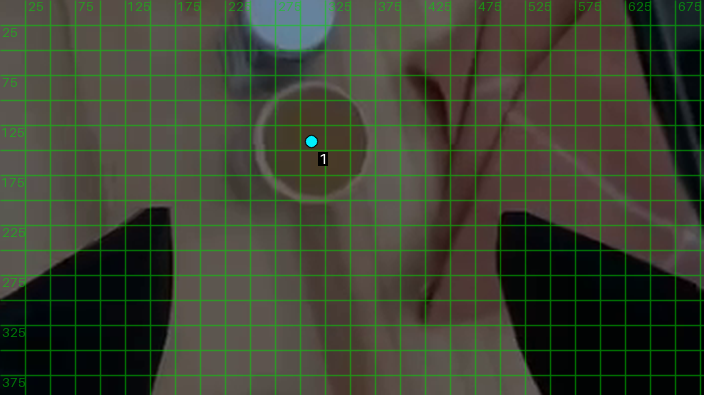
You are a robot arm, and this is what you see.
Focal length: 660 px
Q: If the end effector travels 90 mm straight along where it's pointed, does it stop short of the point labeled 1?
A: Yes
